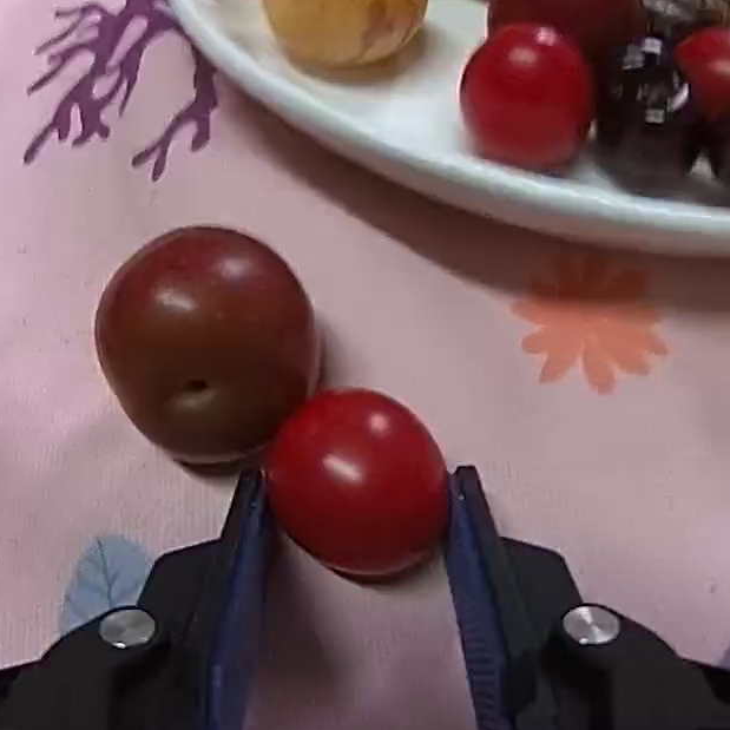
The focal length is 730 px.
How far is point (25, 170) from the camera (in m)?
0.18
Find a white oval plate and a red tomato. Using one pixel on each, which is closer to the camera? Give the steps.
White oval plate: at (394, 140), depth ≈ 12.9 cm
Red tomato: at (355, 471), depth ≈ 10.9 cm
Depths: 10.9 < 12.9
Closer to the camera: red tomato
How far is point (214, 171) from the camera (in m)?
0.17
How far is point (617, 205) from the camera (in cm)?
11.9
